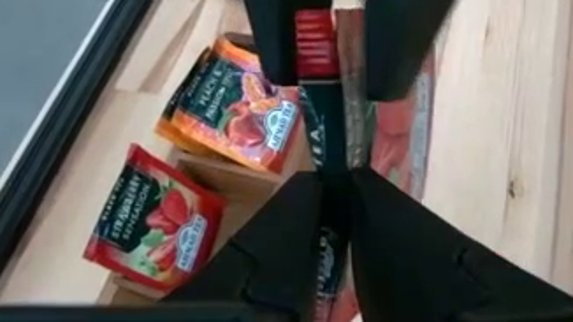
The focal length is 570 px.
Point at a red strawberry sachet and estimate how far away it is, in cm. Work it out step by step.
Position in the image: (150, 243)
Endpoints: (133, 282), (182, 174)
Apparent span = √((182 − 133)² + (282 − 174)²) = 119 px
Physical span ≈ 6.4 cm
Distance from the camera = focal length × physical span ÷ apparent span = 570 × 6.4 ÷ 119 = 30.7 cm
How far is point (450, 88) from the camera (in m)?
0.37
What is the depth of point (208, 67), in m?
0.33
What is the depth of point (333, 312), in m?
0.11
